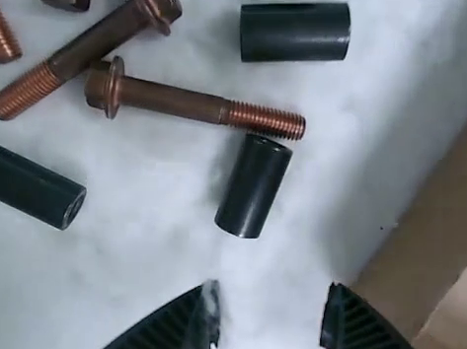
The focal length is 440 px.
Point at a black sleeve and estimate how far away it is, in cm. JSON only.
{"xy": [254, 185], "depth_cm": 15.2}
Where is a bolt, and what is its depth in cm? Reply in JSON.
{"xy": [188, 100], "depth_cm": 15.0}
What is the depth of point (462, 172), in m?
0.146
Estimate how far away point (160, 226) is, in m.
0.176
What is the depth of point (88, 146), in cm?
16.6
